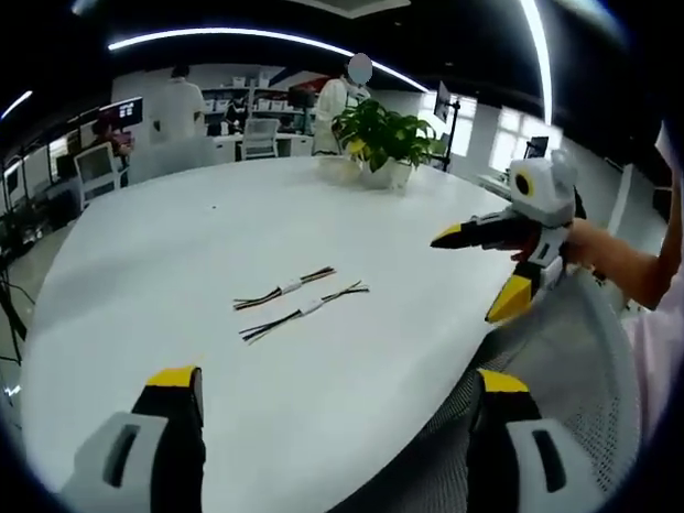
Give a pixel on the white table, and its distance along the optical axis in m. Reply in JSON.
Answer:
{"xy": [156, 279], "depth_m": 0.278}

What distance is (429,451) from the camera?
0.474ft

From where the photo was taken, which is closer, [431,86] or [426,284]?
[426,284]

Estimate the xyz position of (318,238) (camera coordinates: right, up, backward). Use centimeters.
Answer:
(-4.5, 3.5, -44.6)

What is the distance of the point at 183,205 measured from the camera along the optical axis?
0.517 m

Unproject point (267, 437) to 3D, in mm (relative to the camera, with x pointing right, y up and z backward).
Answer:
(-64, -154, -147)

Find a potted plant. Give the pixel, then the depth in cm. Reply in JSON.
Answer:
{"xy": [379, 141], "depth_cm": 71.3}

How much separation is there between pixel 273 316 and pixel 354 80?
1859 millimetres

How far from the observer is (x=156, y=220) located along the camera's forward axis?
17.02 inches

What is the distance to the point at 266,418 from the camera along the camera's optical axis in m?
0.162

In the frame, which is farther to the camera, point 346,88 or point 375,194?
point 346,88

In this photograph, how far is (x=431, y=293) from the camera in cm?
34.7

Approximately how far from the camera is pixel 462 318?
30.4 centimetres

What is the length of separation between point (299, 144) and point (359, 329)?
3447mm

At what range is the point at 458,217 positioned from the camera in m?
0.713

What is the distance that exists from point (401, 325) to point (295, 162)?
1.029 meters

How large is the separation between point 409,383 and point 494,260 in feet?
1.402

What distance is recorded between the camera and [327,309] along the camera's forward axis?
0.292 metres

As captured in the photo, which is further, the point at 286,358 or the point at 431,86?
the point at 431,86
